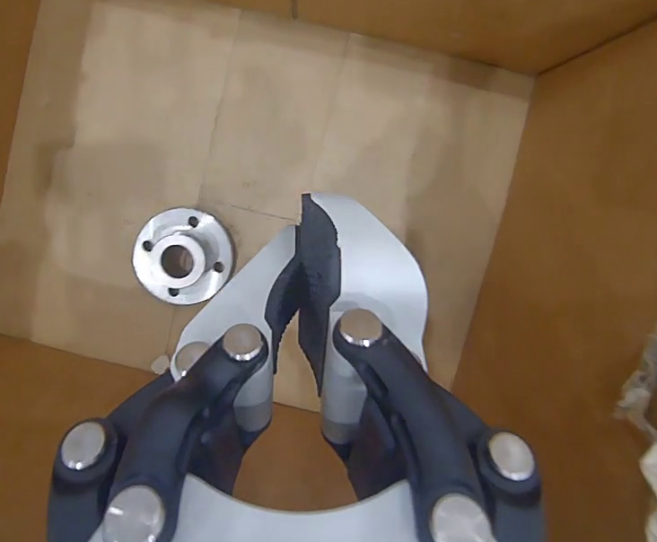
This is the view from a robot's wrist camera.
**How much distance separates the camera from the point at [559, 109]? Reply in plain English.**
Around 21.2 cm.

**Who's closer to the camera, the point at [316, 458] or the point at [599, 249]? Reply in plain English.**
The point at [599, 249] is closest.

**Along the viewing direction, how far away is the point at [425, 196]? Reply in plain English.**
I'd estimate 24.9 cm.

**Is the point at [500, 520] farther from the camera than the point at [452, 240], or is it the other way around? Reply in plain English.**
The point at [452, 240], it's more distant.

